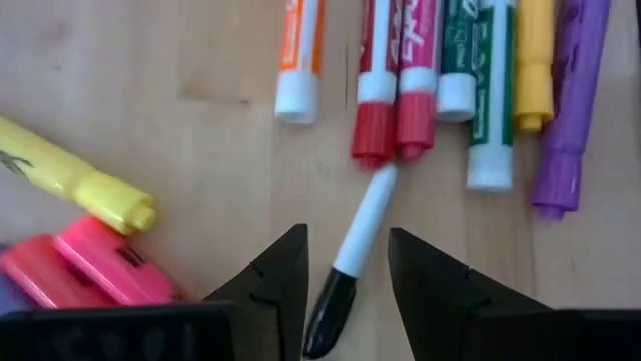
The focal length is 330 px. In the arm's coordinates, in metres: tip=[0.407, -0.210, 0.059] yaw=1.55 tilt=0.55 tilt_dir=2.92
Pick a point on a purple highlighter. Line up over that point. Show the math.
Purple highlighter: pixel (571, 110)
Spot straight below the gripper: (335, 241)
Offset right in the image ≈ 0.107 m
Offset up in the image ≈ 0.058 m
Image right, in the arm's axes = (cos(yaw), sin(yaw)) = (cos(1.55), sin(1.55)) = (0.021, 1.000)
Image up, in the arm's axes = (-sin(yaw), cos(yaw)) = (-1.000, 0.021)
Move = offset right * image right + offset up * image up = 0.107 * (0.021, 1.000) + 0.058 * (-1.000, 0.021) = (-0.056, 0.108) m
New position = tip + move = (0.407, -0.210) + (-0.056, 0.108) = (0.351, -0.102) m
Distance to move = sqrt((-0.056)^2 + 0.108^2) = 0.122 m
Lined up before moving (within 0.02 m)? 0.122 >= 0.02, so no
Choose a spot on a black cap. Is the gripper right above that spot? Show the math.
Black cap: pixel (332, 311)
Spot straight below the gripper: (335, 241)
Offset right in the image ≈ -0.002 m
Offset up in the image ≈ -0.030 m
Image right, in the arm's axes = (cos(yaw), sin(yaw)) = (cos(1.55), sin(1.55)) = (0.021, 1.000)
Image up, in the arm's axes = (-sin(yaw), cos(yaw)) = (-1.000, 0.021)
Move = offset right * image right + offset up * image up = -0.002 * (0.021, 1.000) + (-0.030) * (-1.000, 0.021) = (0.030, -0.003) m
New position = tip + move = (0.407, -0.210) + (0.030, -0.003) = (0.437, -0.213) m
Distance to move = sqrt(0.030^2 + (-0.003)^2) = 0.030 m
Lined up (within 0.02 m)? 0.030 >= 0.02, so no
